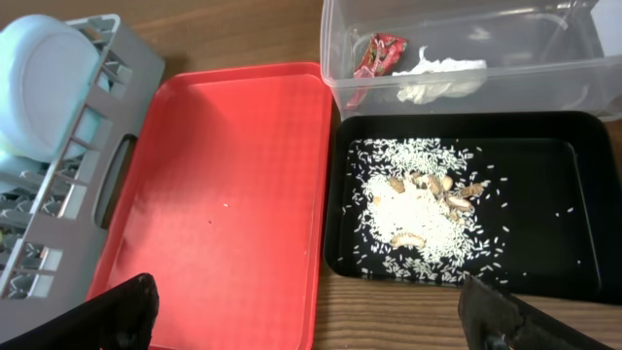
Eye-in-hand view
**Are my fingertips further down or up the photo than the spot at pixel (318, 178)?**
down

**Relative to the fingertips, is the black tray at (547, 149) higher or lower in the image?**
higher

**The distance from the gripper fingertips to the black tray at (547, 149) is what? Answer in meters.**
0.373

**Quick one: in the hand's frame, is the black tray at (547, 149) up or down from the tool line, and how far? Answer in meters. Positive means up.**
-0.048

